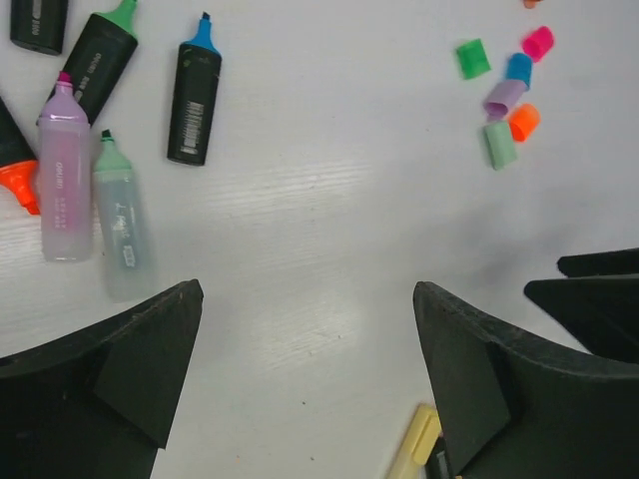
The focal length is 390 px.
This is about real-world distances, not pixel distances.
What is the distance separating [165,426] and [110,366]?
1.58 inches

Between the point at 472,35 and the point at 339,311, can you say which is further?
the point at 472,35

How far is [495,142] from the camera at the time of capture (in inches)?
14.37

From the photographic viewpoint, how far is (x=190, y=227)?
0.258 meters

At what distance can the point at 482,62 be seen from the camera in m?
0.360

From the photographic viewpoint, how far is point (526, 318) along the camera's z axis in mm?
405

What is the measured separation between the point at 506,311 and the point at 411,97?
229mm

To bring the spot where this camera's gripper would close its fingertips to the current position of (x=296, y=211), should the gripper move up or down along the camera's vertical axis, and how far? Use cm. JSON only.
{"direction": "up", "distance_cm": 4.2}

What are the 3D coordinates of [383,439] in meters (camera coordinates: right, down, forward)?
(0.052, 0.163, 0.326)

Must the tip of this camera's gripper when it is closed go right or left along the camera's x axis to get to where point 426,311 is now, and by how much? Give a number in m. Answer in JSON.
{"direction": "right", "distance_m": 0.041}

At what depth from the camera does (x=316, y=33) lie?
29.7 cm

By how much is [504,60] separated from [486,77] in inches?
1.33

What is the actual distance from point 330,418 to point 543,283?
0.609 ft

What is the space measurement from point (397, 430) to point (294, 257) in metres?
0.177

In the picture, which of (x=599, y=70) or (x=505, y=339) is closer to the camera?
(x=505, y=339)

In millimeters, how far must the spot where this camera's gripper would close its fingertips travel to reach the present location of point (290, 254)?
141

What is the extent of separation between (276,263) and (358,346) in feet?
0.321

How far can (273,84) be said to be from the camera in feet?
0.928

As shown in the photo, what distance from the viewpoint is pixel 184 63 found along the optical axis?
244 millimetres

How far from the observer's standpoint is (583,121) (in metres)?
0.448

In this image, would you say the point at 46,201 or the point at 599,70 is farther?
the point at 599,70

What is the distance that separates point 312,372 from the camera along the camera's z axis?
0.297 metres

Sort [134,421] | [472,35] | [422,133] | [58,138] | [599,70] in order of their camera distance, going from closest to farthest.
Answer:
[134,421] → [58,138] → [422,133] → [472,35] → [599,70]

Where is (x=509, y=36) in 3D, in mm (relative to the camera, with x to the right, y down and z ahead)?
(190, -212, 392)

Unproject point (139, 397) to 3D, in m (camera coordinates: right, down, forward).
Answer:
(-0.047, 0.039, 0.100)

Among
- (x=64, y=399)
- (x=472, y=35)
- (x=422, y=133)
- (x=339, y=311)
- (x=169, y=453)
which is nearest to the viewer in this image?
(x=64, y=399)

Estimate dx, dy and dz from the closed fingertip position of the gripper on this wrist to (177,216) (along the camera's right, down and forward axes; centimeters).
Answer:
(-8.9, -3.5, 10.5)
